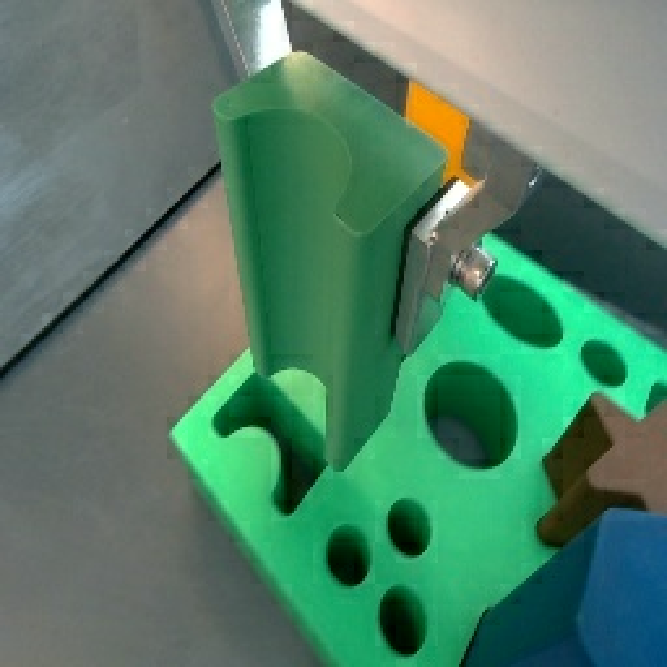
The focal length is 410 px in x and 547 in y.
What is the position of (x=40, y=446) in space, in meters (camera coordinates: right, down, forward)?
(-0.191, 0.057, 0.270)

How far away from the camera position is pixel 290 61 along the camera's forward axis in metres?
0.132

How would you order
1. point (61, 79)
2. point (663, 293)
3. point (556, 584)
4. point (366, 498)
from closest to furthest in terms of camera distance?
point (556, 584)
point (366, 498)
point (663, 293)
point (61, 79)

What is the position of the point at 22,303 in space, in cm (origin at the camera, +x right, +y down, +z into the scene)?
(-22.8, -1.7, 30.2)

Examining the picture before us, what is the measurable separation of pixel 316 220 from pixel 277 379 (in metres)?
0.114

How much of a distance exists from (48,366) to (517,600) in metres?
0.321

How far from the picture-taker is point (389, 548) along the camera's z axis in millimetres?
194

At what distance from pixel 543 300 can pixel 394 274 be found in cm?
19.7

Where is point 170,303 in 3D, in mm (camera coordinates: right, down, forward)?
(-126, -18, 329)

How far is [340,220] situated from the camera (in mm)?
100

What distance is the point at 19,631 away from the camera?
0.721ft

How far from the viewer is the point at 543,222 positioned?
337mm

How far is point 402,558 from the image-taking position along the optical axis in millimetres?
192

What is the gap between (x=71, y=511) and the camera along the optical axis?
250 millimetres

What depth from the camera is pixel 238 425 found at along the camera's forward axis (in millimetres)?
248

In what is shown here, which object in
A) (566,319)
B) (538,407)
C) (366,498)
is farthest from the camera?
(566,319)

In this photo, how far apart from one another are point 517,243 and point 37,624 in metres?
0.395

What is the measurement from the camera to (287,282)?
0.519 ft

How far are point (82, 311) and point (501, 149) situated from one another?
33.3 cm

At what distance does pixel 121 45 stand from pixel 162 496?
1.001 feet

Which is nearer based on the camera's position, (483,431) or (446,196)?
(446,196)

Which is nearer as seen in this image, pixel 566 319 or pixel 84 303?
pixel 566 319

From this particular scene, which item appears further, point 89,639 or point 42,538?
point 42,538
